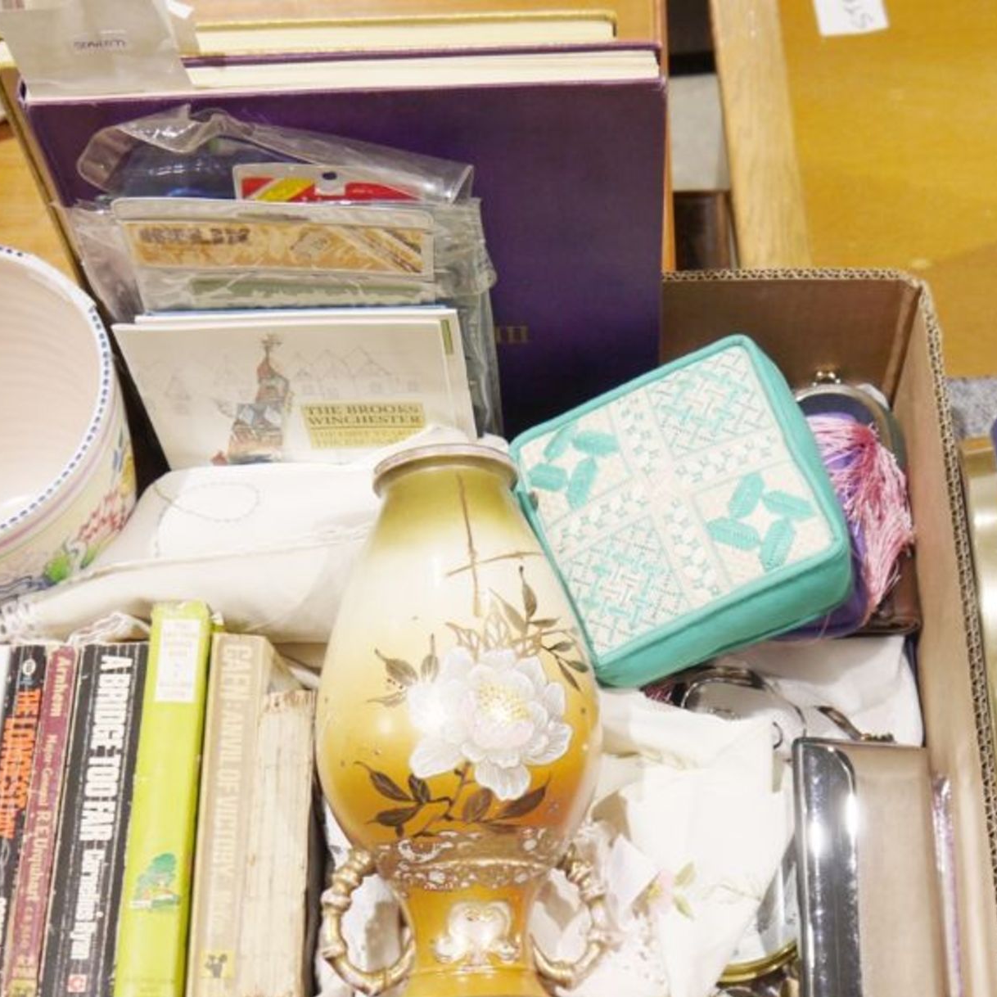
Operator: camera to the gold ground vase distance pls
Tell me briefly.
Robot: Looks like 854 mm.
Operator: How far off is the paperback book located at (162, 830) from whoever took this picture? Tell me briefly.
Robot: Close to 934 mm.
